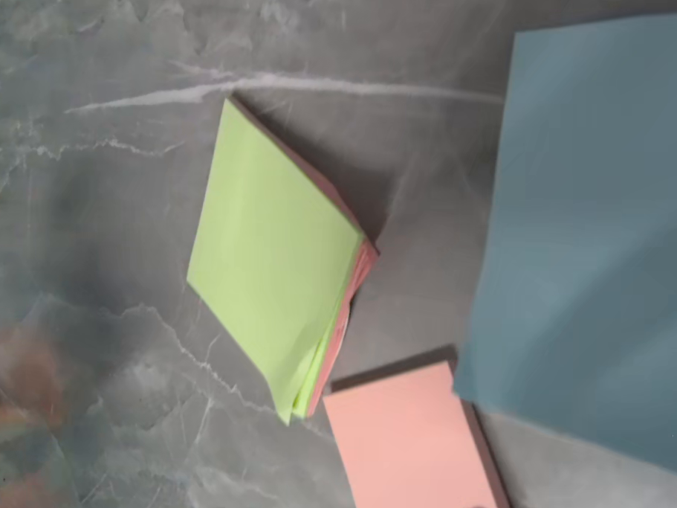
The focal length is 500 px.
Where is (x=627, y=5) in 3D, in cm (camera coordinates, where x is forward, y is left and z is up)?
(9.8, -5.6, 4.5)

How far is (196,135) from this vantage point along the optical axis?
0.637 feet

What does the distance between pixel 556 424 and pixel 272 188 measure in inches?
4.02

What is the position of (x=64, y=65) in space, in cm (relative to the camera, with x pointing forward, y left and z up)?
(25.8, 14.2, 9.1)

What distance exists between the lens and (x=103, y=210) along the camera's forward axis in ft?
0.834

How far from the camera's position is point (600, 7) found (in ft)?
0.331

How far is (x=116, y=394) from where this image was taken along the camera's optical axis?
28.0 cm

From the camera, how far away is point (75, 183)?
10.66 inches

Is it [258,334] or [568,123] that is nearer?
[568,123]

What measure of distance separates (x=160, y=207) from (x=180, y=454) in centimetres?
11.3

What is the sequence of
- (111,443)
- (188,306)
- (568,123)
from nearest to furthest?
(568,123), (188,306), (111,443)

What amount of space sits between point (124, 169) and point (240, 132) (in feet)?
0.309

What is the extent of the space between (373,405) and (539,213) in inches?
2.88

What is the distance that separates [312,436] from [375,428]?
3.4cm

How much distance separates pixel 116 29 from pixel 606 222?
210 millimetres

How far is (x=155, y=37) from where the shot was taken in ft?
0.658

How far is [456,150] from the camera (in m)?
0.126

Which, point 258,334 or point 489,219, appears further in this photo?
point 258,334

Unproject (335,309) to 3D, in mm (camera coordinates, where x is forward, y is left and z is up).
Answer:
(150, 1, -16)

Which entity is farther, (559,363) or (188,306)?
(188,306)

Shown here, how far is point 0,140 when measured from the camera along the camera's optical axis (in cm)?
33.6

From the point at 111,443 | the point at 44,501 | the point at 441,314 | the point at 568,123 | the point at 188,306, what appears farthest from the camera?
the point at 44,501

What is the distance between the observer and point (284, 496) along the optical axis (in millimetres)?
195
